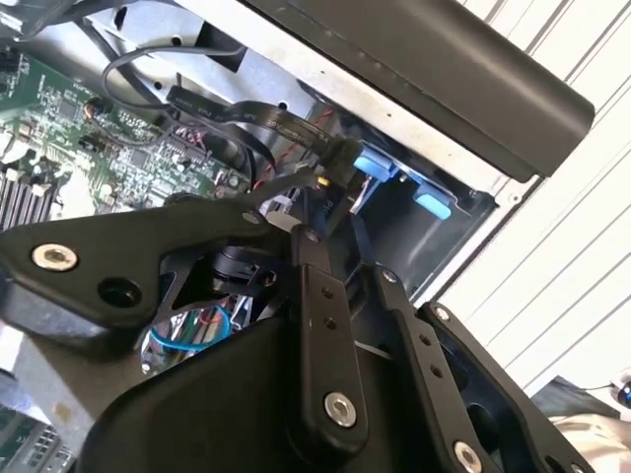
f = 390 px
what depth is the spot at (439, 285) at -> 18 cm
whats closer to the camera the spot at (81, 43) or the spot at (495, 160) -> the spot at (495, 160)
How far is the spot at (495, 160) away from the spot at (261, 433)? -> 13 cm
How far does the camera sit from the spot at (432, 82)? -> 14 cm
